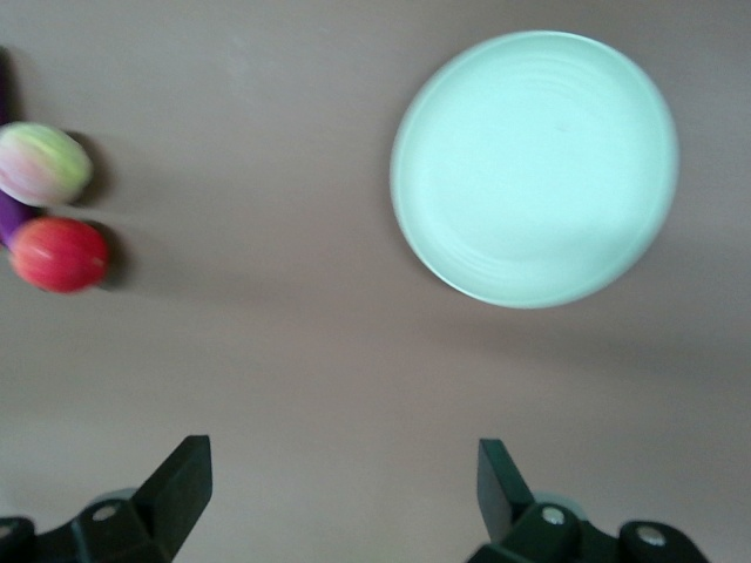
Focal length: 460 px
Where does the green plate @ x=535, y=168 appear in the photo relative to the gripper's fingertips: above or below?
above
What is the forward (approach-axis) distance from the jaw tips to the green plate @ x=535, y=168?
24.7 centimetres
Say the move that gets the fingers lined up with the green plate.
right by 15.0 centimetres, then up by 13.2 centimetres
